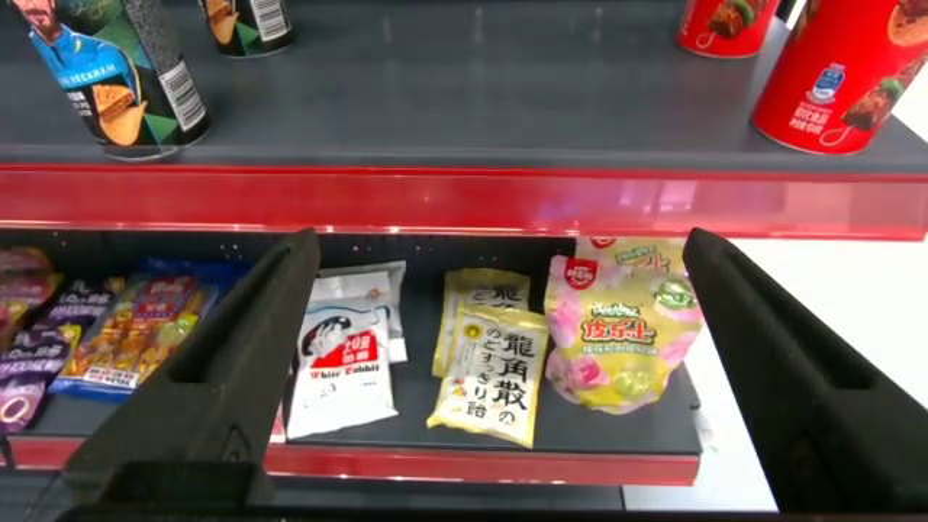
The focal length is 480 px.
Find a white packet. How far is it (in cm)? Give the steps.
Pixel: (345, 370)
Edges: (340, 273), (342, 428)
Size in pixels = sqrt((342 - 340)^2 + (428 - 273)^2) = 155 px
Actual size ≈ 22.4 cm
Distance = focal length * actual size / size in pixels = 480 * 22.4 / 155 = 69.4 cm
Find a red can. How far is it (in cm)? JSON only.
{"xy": [841, 73], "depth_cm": 26.0}
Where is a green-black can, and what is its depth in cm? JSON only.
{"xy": [110, 73], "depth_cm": 25.5}
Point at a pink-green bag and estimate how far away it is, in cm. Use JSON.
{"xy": [624, 325], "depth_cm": 57.3}
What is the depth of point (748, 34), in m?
0.387
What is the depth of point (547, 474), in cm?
63.4
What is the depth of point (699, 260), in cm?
12.1
